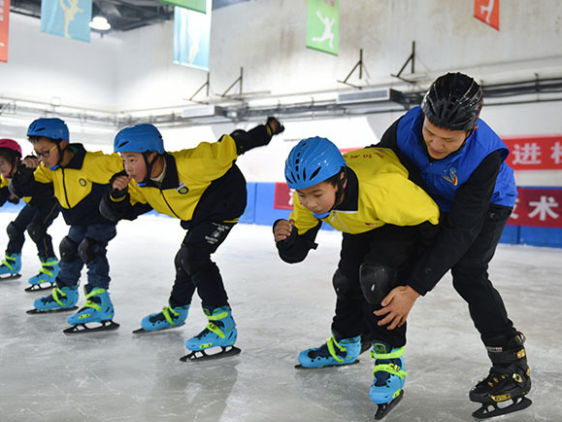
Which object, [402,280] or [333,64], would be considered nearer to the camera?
[402,280]

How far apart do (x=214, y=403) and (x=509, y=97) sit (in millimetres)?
11163

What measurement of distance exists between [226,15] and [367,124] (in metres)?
6.33

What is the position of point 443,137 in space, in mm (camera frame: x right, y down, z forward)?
(616, -279, 1975)

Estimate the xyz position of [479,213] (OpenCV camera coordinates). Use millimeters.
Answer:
(766, 9, 2014)

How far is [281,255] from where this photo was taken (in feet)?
7.62

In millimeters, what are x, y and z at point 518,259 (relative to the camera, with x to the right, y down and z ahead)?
(3740, 756, 8200)

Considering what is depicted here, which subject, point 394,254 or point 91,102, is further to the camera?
point 91,102

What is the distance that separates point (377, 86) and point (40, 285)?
10587 millimetres

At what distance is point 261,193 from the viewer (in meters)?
14.5

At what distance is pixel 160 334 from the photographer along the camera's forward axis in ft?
10.7

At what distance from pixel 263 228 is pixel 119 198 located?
10757mm

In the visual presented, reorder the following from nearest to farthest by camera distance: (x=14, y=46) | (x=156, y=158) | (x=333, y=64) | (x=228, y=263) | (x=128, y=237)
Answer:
(x=156, y=158) → (x=228, y=263) → (x=128, y=237) → (x=333, y=64) → (x=14, y=46)

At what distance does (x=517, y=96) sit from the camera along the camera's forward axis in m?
11.3

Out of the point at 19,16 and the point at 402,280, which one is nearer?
the point at 402,280

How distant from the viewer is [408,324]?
3.68m

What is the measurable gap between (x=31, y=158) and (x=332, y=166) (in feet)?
9.25

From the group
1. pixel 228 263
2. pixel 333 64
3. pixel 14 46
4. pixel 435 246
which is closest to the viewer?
pixel 435 246

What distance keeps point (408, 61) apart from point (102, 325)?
11.1m

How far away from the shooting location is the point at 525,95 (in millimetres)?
11232

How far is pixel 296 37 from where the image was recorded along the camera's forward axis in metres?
14.7

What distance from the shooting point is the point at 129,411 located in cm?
208

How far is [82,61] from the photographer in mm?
19206
